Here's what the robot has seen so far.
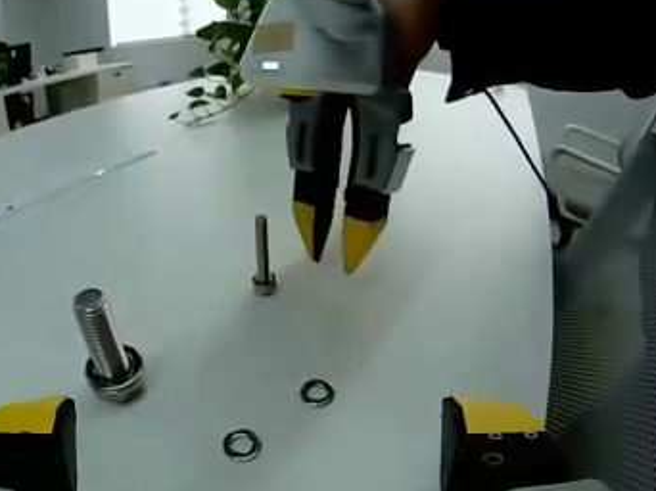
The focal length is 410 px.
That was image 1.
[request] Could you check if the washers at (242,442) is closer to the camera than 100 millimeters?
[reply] Nope
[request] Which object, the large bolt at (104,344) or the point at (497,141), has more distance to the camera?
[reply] The point at (497,141)
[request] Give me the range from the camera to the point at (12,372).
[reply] About 198 millimeters
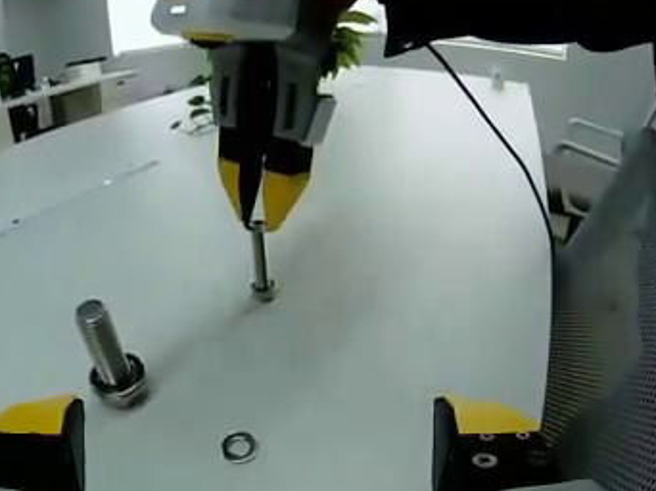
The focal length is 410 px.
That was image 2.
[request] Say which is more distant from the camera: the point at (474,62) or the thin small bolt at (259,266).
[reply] The point at (474,62)
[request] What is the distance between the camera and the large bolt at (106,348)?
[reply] About 190 millimeters
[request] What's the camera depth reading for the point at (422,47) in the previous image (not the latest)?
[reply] About 230 millimeters
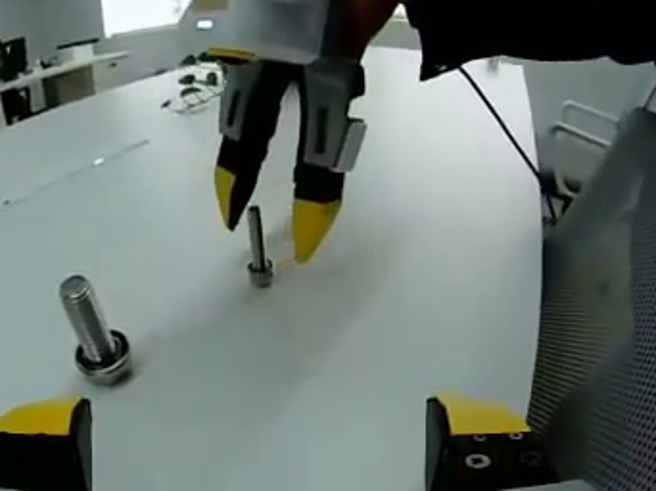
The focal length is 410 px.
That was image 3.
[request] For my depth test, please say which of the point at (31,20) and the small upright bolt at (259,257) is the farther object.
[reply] The point at (31,20)
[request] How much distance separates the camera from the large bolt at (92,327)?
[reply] About 190 millimeters
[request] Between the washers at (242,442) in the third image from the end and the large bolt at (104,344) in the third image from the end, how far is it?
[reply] About 89 millimeters
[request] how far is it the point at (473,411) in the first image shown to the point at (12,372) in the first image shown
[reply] About 265 millimeters
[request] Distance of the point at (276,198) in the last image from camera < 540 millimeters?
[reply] Yep
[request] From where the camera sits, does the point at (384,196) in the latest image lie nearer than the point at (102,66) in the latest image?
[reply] Yep
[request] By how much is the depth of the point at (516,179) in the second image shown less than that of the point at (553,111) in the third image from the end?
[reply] 1493 millimeters
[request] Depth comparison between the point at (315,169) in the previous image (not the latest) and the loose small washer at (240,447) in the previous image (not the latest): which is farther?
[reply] The point at (315,169) in the previous image (not the latest)
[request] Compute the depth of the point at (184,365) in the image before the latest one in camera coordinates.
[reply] About 243 millimeters
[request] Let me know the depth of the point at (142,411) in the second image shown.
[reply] About 207 millimeters
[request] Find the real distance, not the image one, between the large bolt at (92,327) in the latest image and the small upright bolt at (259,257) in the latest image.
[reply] About 132 millimeters
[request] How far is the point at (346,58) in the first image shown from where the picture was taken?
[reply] About 182 millimeters
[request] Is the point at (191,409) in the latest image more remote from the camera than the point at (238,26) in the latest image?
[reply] Yep
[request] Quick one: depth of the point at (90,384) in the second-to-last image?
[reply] About 198 millimeters
